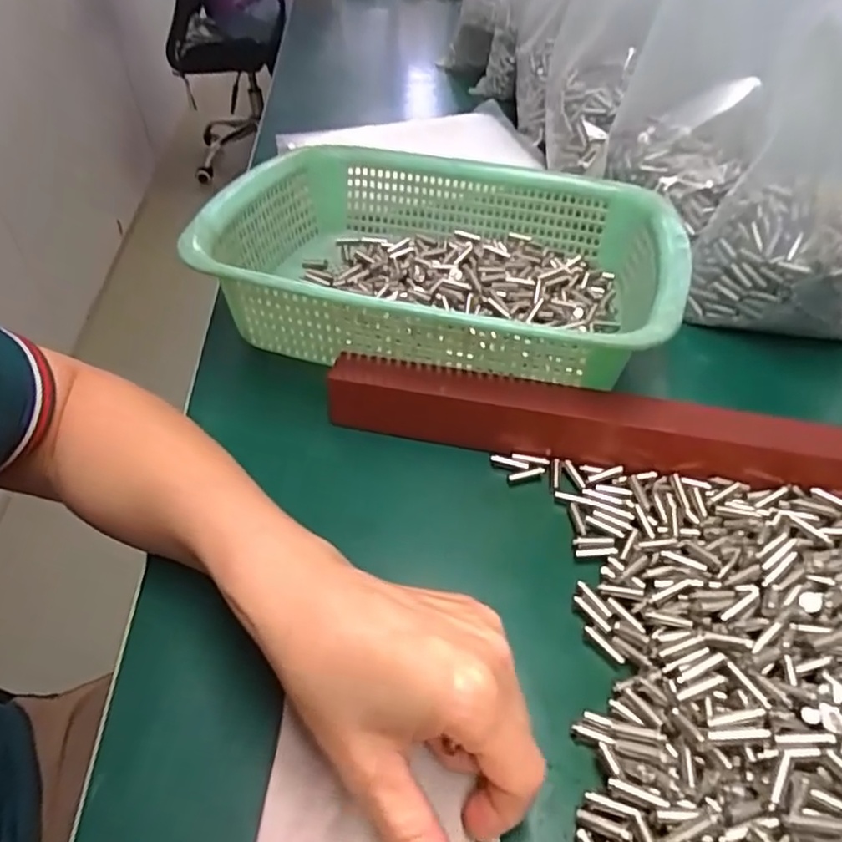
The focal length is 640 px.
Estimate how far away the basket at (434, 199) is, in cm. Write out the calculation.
Edges: (177, 240), (688, 285)
Real span ≈ 35.4 cm
Span in pixels = √((688 - 177)² + (285 - 240)²) = 513 px
Distance = focal length × real span / span in pixels = 640 × 35.4 / 513 = 44.2 cm
